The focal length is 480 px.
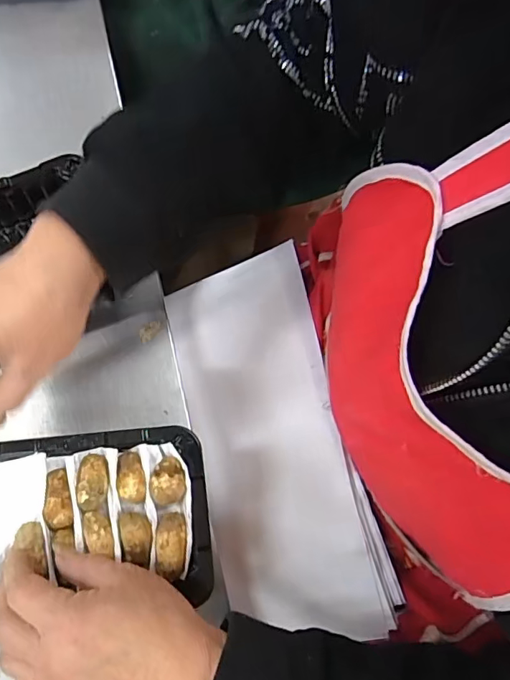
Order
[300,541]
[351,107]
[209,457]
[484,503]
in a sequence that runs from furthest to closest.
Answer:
[209,457] → [300,541] → [351,107] → [484,503]

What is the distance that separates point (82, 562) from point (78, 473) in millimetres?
60

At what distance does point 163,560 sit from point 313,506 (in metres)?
0.141

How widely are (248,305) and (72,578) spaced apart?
26.8 centimetres

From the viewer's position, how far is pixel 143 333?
15.92 inches

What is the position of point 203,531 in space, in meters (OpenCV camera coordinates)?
(-0.037, 0.138, 0.329)

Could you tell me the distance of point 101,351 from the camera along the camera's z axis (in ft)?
1.292

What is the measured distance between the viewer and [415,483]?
0.246 m

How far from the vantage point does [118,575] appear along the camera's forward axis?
0.271m

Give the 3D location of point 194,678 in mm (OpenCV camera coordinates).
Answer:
(-32, 181, 239)

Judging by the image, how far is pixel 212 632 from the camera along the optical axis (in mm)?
263

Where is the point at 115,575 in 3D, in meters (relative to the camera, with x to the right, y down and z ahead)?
(-0.084, 0.142, 0.271)

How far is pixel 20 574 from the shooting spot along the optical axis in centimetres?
27.0

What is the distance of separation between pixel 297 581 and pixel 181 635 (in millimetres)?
154

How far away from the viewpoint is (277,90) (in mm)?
315

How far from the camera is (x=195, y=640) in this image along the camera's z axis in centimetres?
25.1

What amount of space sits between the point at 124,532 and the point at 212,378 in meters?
0.169

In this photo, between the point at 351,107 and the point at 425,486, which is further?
the point at 351,107

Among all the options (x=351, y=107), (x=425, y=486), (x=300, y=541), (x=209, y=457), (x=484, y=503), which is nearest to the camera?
(x=484, y=503)

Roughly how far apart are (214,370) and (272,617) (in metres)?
0.214

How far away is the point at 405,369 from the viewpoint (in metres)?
0.216

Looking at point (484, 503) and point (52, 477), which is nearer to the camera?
point (484, 503)

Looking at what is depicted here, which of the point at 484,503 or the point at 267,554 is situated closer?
the point at 484,503
